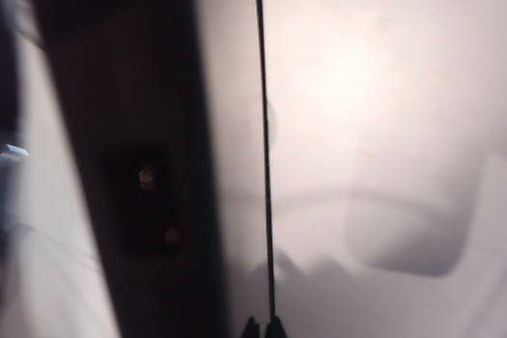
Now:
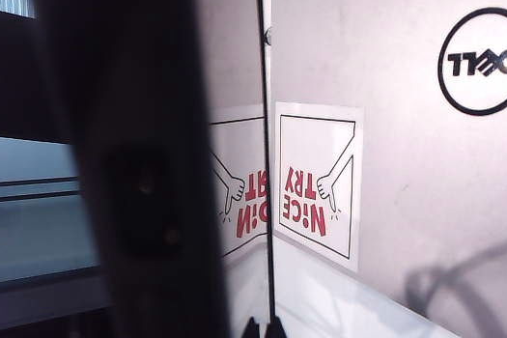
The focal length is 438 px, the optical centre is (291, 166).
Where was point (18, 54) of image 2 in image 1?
out of view
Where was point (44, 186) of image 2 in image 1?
out of view
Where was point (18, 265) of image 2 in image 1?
out of view
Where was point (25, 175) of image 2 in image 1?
out of view
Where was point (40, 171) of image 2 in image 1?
out of view
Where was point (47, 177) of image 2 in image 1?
out of view
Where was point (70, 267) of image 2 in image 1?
out of view
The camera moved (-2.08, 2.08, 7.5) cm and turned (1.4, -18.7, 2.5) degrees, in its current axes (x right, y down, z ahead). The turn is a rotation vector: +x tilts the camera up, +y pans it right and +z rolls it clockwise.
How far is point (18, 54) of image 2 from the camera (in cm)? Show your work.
Same point in image 1: out of view, so can't triangulate
Depth by eye ≈ 123.4 cm
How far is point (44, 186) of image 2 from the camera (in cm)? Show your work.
Same point in image 1: out of view, so can't triangulate
Depth by eye ≈ 320.4 cm
